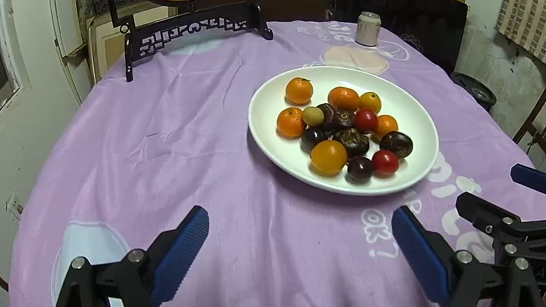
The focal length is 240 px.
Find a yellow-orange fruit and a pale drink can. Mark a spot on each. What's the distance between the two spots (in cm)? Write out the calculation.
Yellow-orange fruit: at (329, 157), depth ≈ 23.9 cm
Pale drink can: at (369, 29), depth ≈ 56.0 cm
Offset in the image plane ≈ 35.4 cm
Depth offset = 56.0 − 23.9 = 32.1 cm
Distance = √(offset in the image plane² + depth offset²) = √(35.4² + 32.1²) = 47.8 cm
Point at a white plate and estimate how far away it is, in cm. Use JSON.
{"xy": [416, 113], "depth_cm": 32.6}
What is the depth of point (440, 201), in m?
0.241
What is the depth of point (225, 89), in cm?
37.0
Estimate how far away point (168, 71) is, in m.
0.411
